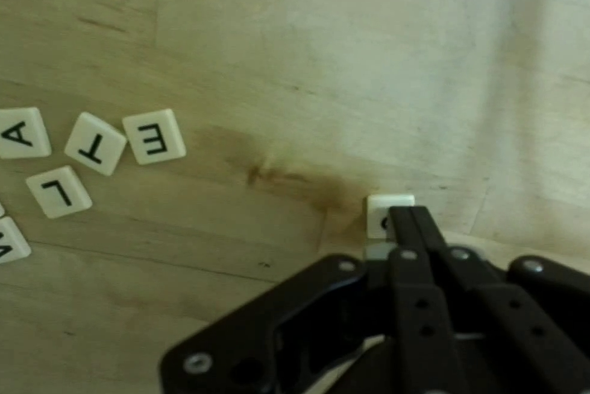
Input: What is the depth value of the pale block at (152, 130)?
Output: 16.7 centimeters
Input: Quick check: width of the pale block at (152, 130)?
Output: 2.0 centimeters
